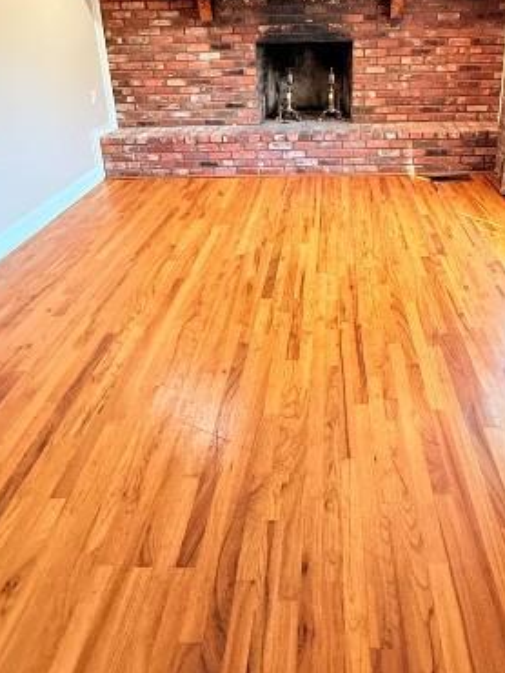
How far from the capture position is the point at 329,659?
138cm

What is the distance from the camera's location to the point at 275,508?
172 cm

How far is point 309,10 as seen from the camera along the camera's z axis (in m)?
4.14

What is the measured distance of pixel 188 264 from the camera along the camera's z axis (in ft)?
10.3

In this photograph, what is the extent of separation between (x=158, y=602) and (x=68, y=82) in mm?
3781

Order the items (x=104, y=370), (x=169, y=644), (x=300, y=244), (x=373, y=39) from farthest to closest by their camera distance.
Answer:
(x=373, y=39)
(x=300, y=244)
(x=104, y=370)
(x=169, y=644)

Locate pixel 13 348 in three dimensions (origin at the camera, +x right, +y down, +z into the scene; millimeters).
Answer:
(-1004, 2, 2585)

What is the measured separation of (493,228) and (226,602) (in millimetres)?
2718

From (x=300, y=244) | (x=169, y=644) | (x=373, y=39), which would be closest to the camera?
(x=169, y=644)

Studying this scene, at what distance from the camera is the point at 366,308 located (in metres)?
2.58

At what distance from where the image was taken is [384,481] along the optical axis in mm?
1751

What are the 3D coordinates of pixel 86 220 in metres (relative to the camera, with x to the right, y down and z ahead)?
(-1.13, -0.85, 3.88)

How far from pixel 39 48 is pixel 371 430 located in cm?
340

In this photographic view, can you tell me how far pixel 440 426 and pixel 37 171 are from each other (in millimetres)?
3159

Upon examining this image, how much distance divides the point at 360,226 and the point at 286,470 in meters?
2.05

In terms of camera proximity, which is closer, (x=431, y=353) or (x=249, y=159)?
(x=431, y=353)

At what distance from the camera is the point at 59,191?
160 inches

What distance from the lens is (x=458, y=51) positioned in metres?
4.10

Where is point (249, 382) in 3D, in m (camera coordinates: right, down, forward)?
(0.01, 0.15, 2.21)

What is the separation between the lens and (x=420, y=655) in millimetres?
1351

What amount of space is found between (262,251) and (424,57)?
8.32 feet

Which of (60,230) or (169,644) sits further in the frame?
(60,230)
